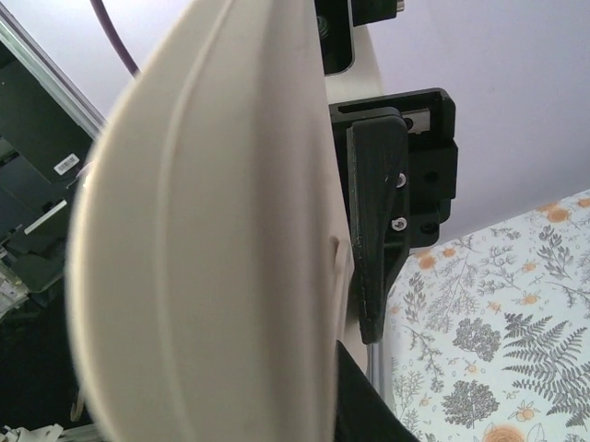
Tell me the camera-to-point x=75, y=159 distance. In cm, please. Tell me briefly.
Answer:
From the lens, point x=75, y=159 is about 83.2 centimetres away.
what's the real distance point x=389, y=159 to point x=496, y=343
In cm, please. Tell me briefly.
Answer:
The segment joining point x=389, y=159 and point x=496, y=343 has a length of 46.5 centimetres.
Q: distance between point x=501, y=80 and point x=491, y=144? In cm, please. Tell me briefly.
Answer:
The Euclidean distance from point x=501, y=80 to point x=491, y=144 measures 10.1 centimetres.
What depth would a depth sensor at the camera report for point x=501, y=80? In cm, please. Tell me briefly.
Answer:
Relative to the camera, point x=501, y=80 sits at a depth of 58.8 centimetres.
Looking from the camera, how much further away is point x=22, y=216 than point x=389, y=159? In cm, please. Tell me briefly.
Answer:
Relative to point x=389, y=159, point x=22, y=216 is further back by 294.8 centimetres.
